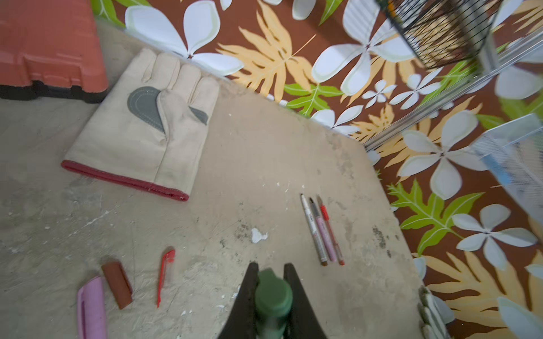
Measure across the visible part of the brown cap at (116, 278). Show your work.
Real size ≈ 4.3 cm
Edge pixels: (109, 261), (128, 305)
Apparent size = √((128 - 109)² + (305 - 261)²) = 48 px
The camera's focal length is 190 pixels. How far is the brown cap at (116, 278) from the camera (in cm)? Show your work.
Distance from the camera = focal length · real size / apparent size = 190 · 4.3 / 48 = 17.0 cm
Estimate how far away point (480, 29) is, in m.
0.426
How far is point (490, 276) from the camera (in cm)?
49.0
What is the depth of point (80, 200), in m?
0.197
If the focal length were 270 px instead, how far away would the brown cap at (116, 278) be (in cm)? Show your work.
Distance from the camera = focal length · real size / apparent size = 270 · 4.3 / 48 = 24.2 cm
